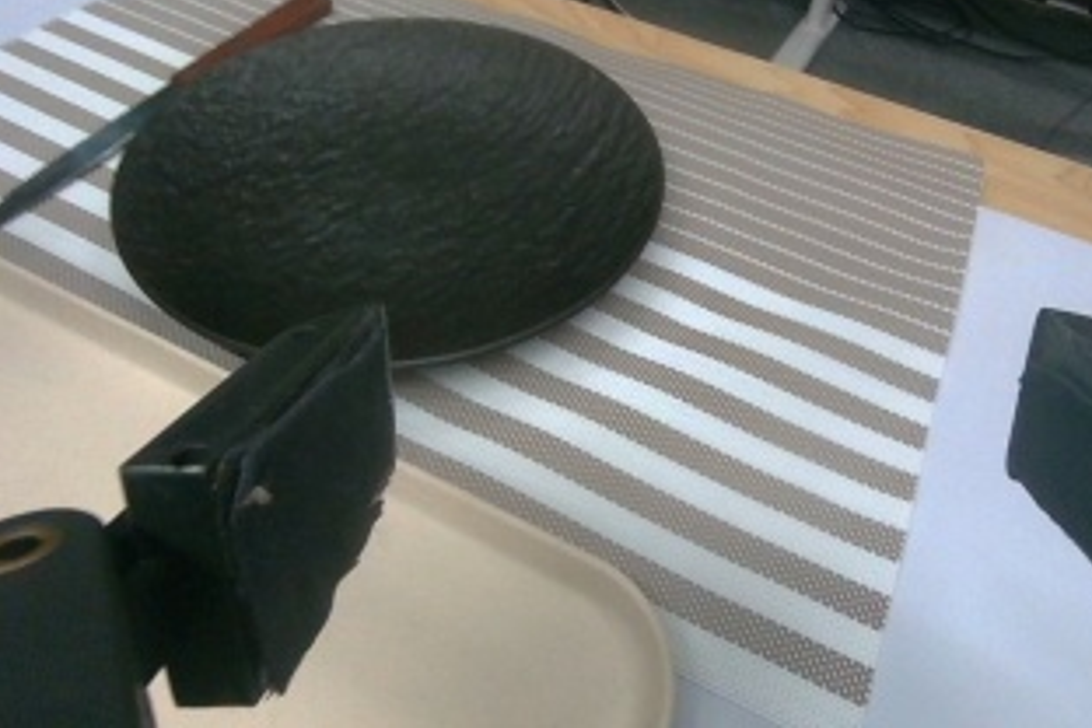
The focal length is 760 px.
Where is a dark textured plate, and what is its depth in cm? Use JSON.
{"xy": [407, 162], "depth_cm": 32.1}
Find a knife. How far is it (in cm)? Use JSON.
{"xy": [302, 8], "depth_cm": 39.2}
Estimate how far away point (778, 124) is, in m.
0.386
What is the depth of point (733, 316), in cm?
29.4
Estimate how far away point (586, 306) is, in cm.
26.2
